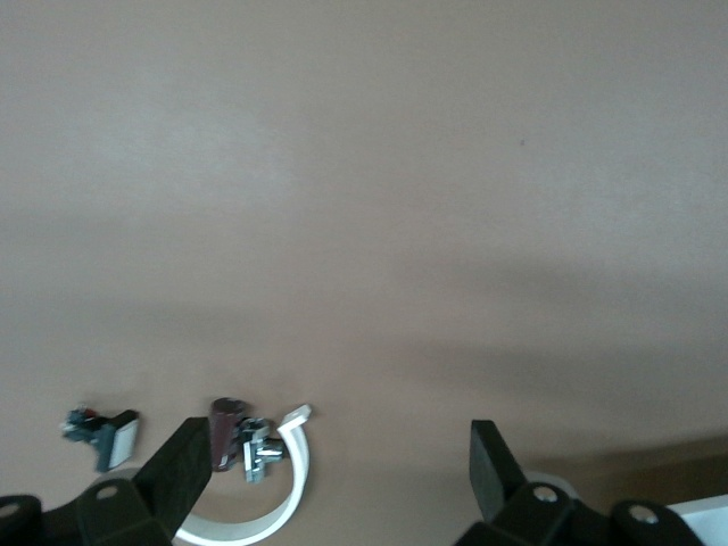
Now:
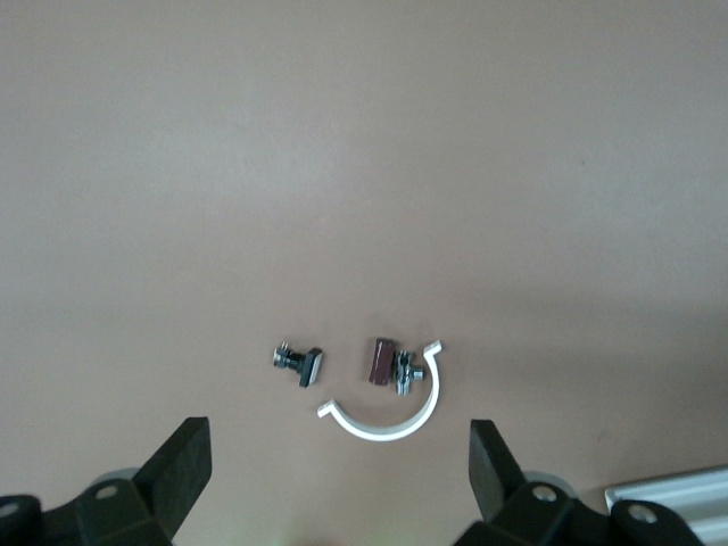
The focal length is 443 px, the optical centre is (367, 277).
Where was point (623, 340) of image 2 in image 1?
[577, 407]
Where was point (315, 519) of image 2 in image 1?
out of view
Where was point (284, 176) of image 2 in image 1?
[71, 154]
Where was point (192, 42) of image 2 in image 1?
out of view
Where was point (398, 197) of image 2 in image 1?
[244, 189]
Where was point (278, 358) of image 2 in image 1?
[69, 428]
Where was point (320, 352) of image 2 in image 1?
[135, 416]
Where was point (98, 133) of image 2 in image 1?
out of view
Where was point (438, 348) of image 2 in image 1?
[303, 418]
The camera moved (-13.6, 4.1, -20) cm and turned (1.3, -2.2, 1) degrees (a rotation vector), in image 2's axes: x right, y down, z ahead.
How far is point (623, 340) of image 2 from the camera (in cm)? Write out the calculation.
Match in image 1: (577, 407)
Lens distortion: small
Corrected for the turn = (577, 407) rotated by (-1.3, 2.2, -1) degrees = (602, 417)
Parallax in y = 417 − 340 = 77 px
Pixels from centre = 417 − 277 = 140 px
Depth = (focal length × move down − pixels from centre × move ahead) ÷ parallax = (443 × 4.1 − 140 × (-20)) ÷ 77 = (1816.3 − (-2800)) ÷ 77 = 4616.3 ÷ 77 = 60.0 cm
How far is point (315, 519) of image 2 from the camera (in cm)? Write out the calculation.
Match in image 1: out of view, so can't triangulate
Depth by eye ≈ 66.4 cm
